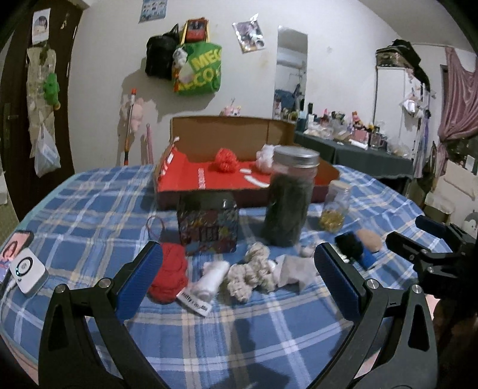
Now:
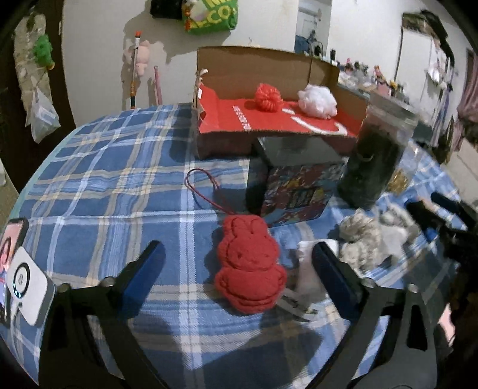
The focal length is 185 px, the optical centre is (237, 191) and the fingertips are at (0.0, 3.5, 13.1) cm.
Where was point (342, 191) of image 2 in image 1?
[265, 232]
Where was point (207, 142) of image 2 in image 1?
[164, 198]
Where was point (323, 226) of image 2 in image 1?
[235, 257]
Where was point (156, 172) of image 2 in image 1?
[129, 216]
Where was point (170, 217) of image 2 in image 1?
[130, 243]
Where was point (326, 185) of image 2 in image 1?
[227, 225]
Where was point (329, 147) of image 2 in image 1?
[232, 197]
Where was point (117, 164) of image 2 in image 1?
[104, 207]
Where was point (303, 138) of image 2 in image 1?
[216, 192]
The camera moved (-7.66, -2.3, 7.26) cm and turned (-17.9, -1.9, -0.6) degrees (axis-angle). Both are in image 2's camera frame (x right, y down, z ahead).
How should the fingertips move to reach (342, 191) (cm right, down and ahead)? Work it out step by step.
Same point in image 1: (265, 232)
Lens distortion: too large to triangulate
Depth by eye ≈ 19.2 cm
Right of the camera ≈ 12.3 cm
Down from the camera ≈ 0.0 cm
Offset = (right, down, depth) - fingertips = (12.3, 0.0, 19.2) - (0.0, 3.5, 13.1) = (12.3, -3.5, 6.1) cm
Is that point where the fingertips would close? no
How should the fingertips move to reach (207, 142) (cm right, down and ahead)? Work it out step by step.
Same point in image 1: (164, 198)
Lens distortion: too large to triangulate
Depth by eye ≈ 20.7 cm
Right of the camera ≈ -3.5 cm
Down from the camera ≈ -5.6 cm
Offset = (right, down, depth) - fingertips = (-3.5, -5.6, 20.7) - (0.0, 3.5, 13.1) = (-3.5, -9.1, 7.6) cm
Is that point where the fingertips would close? no
